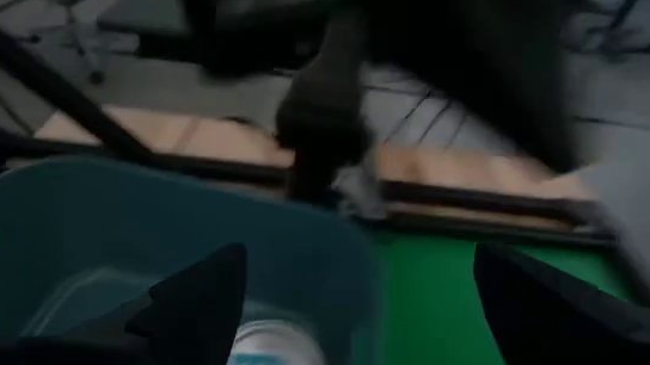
delta depth pixel (638, 187) vs pixel (146, 249)? Tell me briefly.
Answer:
It's 187.5 cm farther away.
delta depth pixel (152, 28) vs pixel (273, 305)? Tell me briefly.
Answer:
It's 30.6 cm farther away.
delta depth pixel (148, 86) vs pixel (298, 109)? Tell me briefly.
Answer:
It's 186.2 cm farther away.
